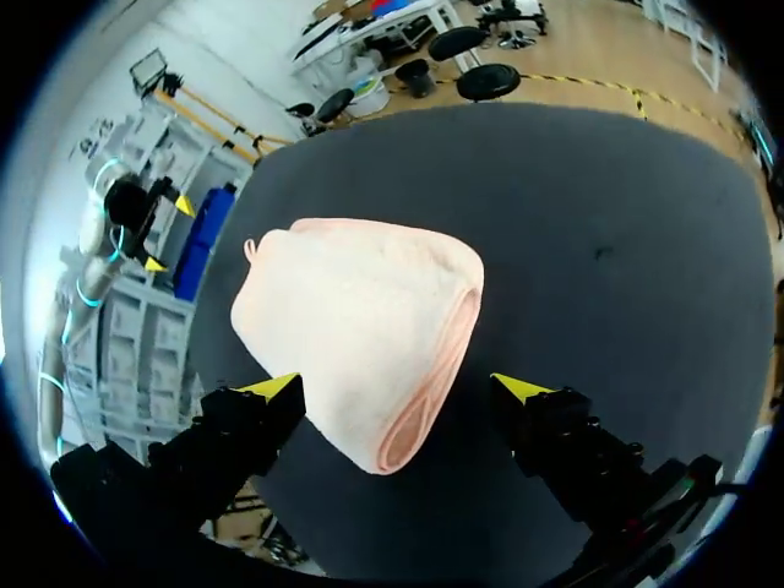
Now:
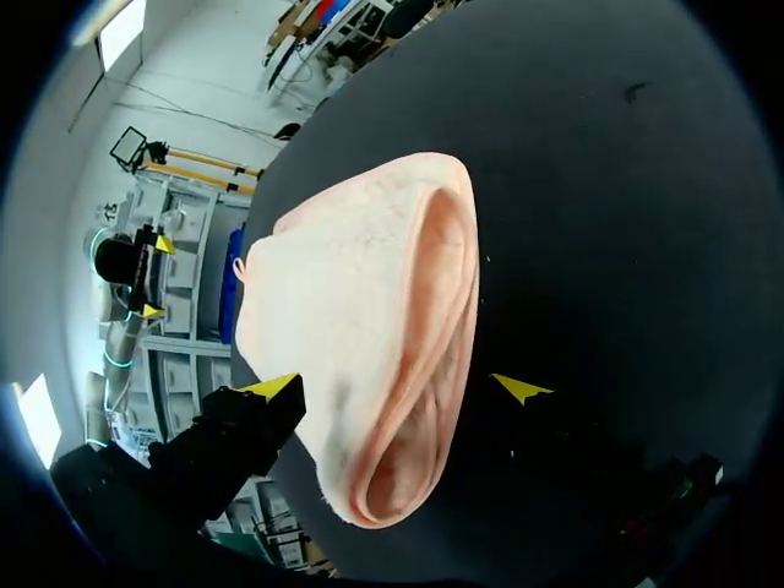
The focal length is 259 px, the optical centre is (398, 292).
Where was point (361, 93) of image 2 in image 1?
[408, 136]
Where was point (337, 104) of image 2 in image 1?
[379, 130]
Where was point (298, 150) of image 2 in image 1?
[325, 152]
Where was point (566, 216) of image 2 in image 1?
[532, 320]
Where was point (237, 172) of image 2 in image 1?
[237, 130]
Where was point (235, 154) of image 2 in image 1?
[240, 111]
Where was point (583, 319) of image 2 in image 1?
[524, 377]
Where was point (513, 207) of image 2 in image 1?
[504, 304]
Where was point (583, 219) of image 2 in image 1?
[541, 325]
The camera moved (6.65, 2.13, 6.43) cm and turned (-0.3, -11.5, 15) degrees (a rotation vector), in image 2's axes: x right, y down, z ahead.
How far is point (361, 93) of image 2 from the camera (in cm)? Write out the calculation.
Match in image 1: (408, 136)
Lens distortion: too large to triangulate
Estimated depth: about 25.4 cm
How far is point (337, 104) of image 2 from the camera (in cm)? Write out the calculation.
Match in image 1: (379, 130)
Lens distortion: too large to triangulate
Estimated depth: about 30.9 cm
